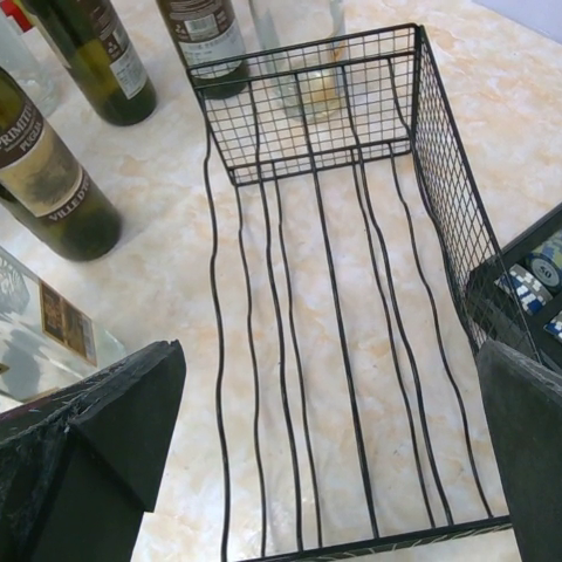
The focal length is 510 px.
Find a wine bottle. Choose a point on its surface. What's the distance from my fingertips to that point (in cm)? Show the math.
Where the fingertips would meet: pixel (326, 354), depth ≈ 14.9 cm
Wine bottle: pixel (79, 24), depth ≈ 48.3 cm
Ahead = object depth − fingertip depth = 48.3 − 14.9 = 33.4 cm
Right of the fingertips ≈ -24.8 cm
Down from the fingertips ≈ -27.1 cm
Total distance = √(ahead² + right² + down²) = √(33.4² + (-24.8)² + (-27.1)²) = 49.6 cm
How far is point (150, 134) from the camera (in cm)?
58.8
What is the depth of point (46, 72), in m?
0.633
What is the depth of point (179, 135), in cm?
58.2
